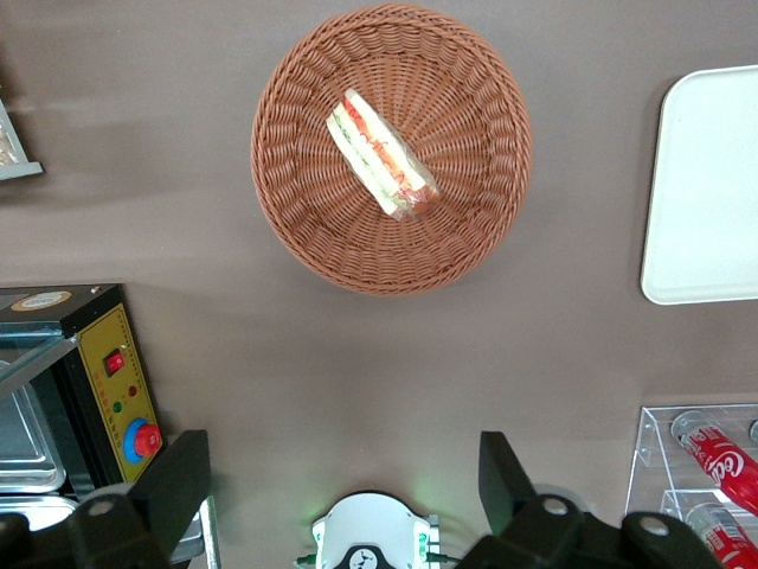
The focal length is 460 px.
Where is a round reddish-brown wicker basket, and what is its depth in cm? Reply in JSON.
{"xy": [308, 225], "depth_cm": 53.9}
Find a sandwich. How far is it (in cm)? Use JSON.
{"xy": [381, 157], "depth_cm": 43.5}
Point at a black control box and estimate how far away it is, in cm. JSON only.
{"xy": [113, 391], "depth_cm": 58.2}
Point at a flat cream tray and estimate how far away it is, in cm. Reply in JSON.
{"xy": [712, 178], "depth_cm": 52.1}
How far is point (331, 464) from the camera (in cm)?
70.5
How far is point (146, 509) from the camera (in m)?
0.112
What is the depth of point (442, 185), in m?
0.525
